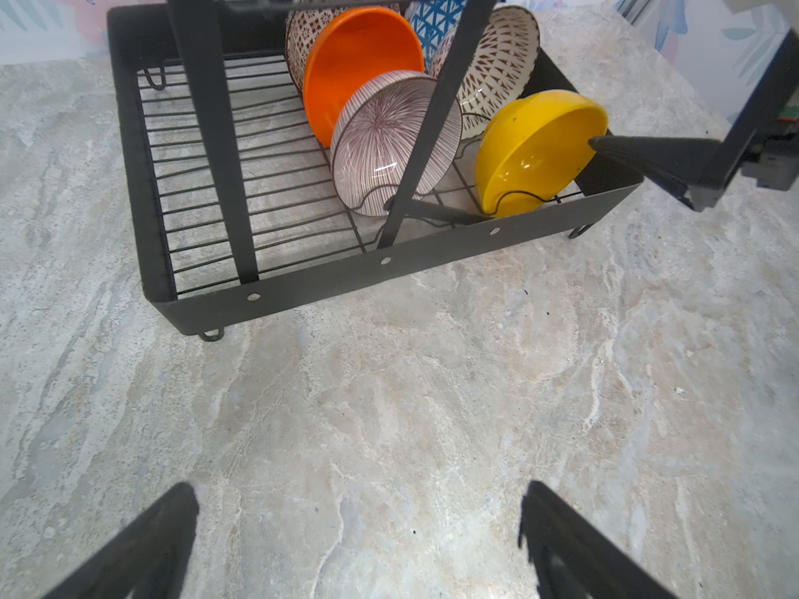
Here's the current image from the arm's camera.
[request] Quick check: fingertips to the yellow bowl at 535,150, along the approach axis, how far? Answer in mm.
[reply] 281 millimeters
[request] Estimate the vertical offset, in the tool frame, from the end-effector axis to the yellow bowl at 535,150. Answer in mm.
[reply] 68 millimeters up
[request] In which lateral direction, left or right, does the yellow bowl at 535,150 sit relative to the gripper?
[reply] Right
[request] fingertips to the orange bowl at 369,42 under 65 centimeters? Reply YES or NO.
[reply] YES
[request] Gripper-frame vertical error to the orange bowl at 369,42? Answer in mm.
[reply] 148 millimeters up
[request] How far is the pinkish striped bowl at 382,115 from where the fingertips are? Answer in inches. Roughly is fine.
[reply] 11 inches
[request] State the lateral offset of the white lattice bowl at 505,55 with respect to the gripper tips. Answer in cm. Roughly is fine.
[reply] 16 centimeters to the right
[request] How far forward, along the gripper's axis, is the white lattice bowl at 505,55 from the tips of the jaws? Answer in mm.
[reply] 361 millimeters
